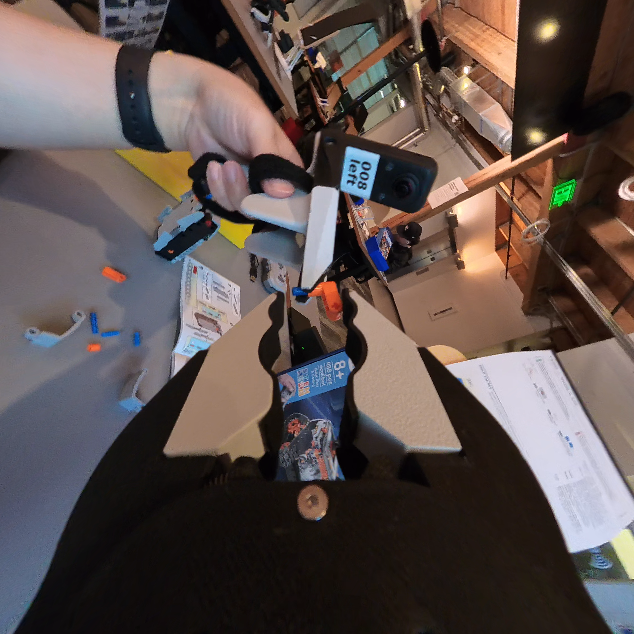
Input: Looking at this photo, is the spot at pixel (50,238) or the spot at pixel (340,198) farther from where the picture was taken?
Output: The spot at pixel (340,198)
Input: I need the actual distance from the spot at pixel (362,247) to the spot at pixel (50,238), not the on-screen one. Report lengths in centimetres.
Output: About 219.1 centimeters
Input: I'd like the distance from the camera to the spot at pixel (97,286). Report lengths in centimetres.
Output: About 30.9 centimeters
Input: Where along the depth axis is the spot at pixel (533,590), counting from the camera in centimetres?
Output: About 4.0 centimeters
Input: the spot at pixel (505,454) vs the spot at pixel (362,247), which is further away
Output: The spot at pixel (362,247)
